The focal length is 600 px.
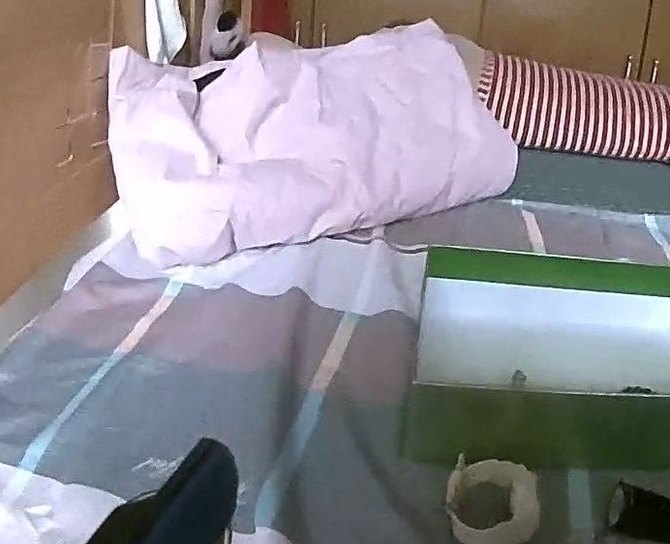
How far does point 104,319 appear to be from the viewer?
549 millimetres

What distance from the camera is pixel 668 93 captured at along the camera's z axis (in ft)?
3.344

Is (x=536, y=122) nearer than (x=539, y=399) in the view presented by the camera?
No

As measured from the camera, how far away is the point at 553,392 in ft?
1.149

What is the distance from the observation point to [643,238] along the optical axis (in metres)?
0.723

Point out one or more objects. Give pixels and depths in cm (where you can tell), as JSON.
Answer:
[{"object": "black hair clip", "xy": [663, 512], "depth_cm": 31.5}, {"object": "striped plush toy", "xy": [668, 118], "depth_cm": 98.7}, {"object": "cream bangle", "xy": [492, 504]}, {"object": "pink quilt", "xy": [310, 143], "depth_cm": 69.0}, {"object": "green box", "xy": [585, 426], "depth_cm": 35.9}]

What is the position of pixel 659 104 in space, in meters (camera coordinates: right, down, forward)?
(0.618, -0.336, 1.001)

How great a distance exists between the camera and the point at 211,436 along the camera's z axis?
1.375 ft

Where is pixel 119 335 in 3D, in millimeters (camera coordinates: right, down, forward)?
(-203, 57, 528)

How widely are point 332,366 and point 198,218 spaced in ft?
0.748

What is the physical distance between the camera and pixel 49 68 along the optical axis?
0.554 meters

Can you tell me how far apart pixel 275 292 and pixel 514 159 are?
0.415 metres

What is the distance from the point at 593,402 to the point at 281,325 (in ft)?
0.929

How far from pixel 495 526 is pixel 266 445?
162 millimetres

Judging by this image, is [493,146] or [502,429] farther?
[493,146]

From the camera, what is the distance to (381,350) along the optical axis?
20.16 inches

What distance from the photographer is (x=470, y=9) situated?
47.00 inches
